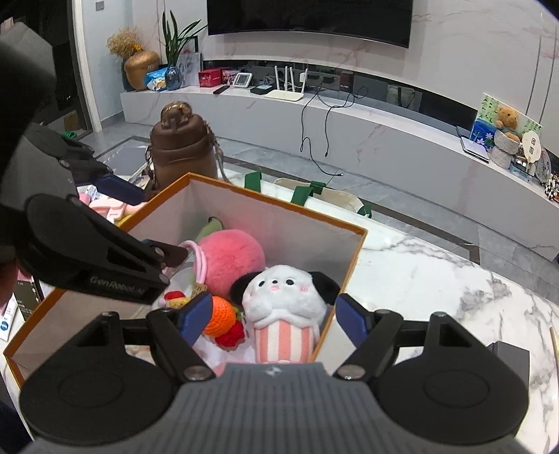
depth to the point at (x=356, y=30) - 92.7 centimetres
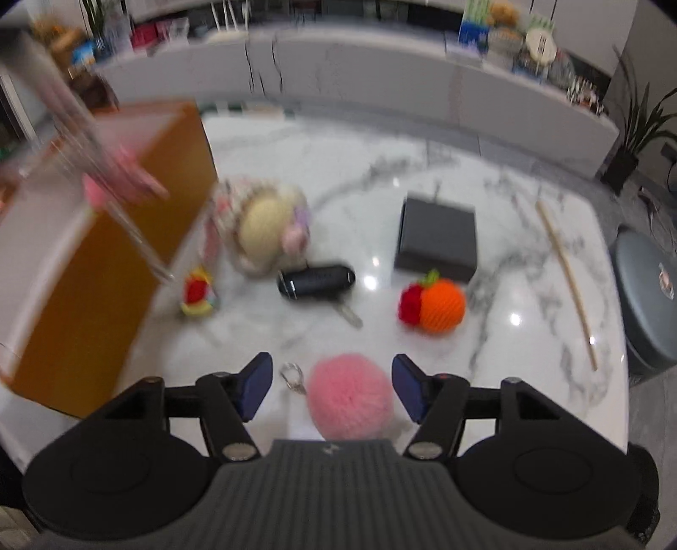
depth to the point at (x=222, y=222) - 23.6 centimetres
